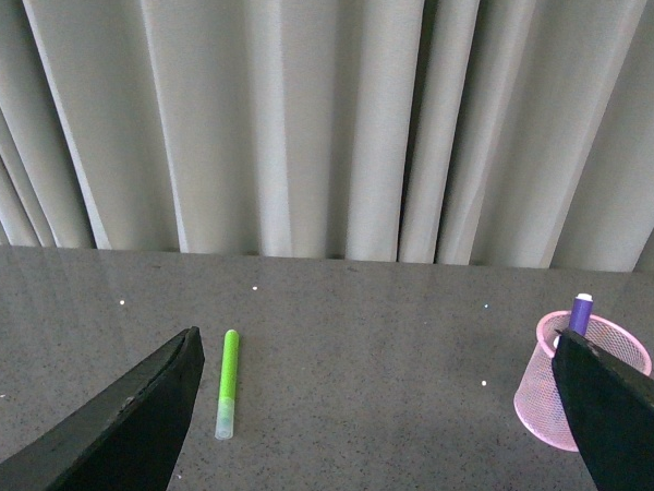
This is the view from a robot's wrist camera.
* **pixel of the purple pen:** 580,312
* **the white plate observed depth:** not in view
